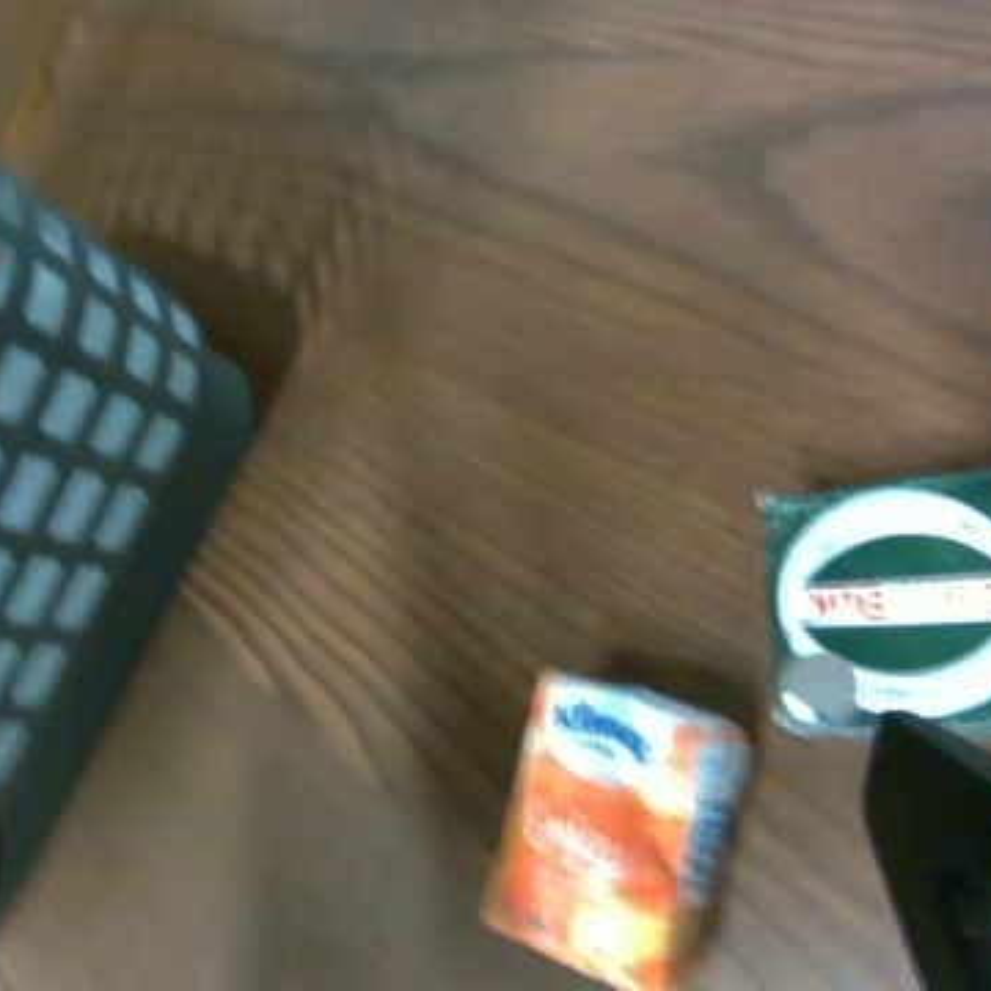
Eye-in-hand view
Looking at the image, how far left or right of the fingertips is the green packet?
right by 12.4 centimetres
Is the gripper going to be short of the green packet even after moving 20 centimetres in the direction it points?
no
